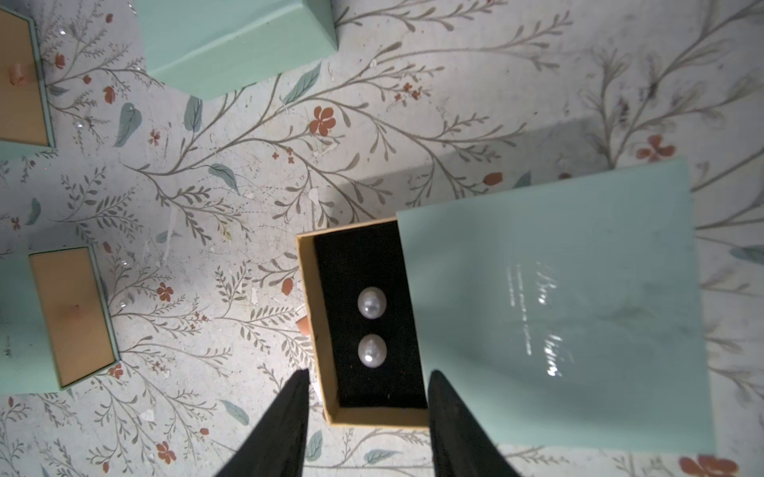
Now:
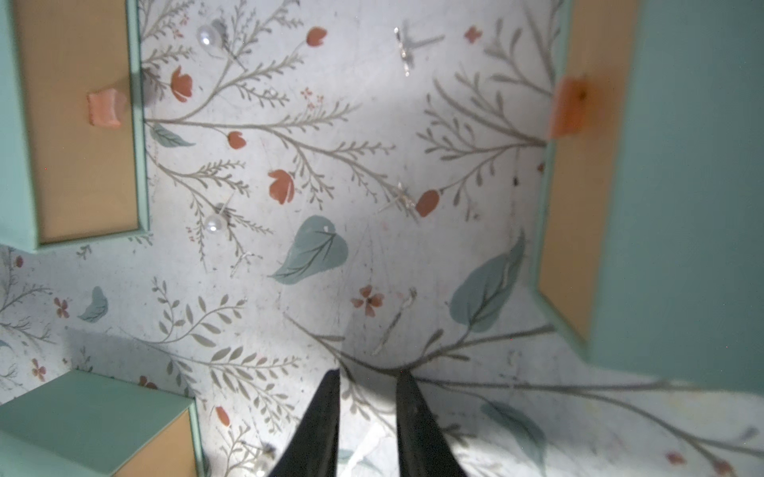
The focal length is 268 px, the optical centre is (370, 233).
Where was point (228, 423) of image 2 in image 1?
[110, 250]
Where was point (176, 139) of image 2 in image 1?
[61, 90]
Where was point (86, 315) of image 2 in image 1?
[29, 221]
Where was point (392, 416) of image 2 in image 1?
[177, 197]
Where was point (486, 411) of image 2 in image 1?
[211, 172]
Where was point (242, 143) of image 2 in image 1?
[90, 79]
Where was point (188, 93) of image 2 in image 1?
[63, 64]
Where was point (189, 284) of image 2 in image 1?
[78, 170]
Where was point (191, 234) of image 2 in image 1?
[75, 140]
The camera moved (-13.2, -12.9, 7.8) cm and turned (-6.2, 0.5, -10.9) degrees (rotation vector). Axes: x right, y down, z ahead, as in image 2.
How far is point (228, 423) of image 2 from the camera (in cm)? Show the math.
Same point in image 1: (110, 250)
Lens distortion: small, but non-square pixels can throw off triangulation
Depth ≈ 12.3 cm
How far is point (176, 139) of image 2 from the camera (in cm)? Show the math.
Same point in image 1: (61, 90)
Lens distortion: small, but non-square pixels can throw off triangulation
Depth ≈ 10.7 cm
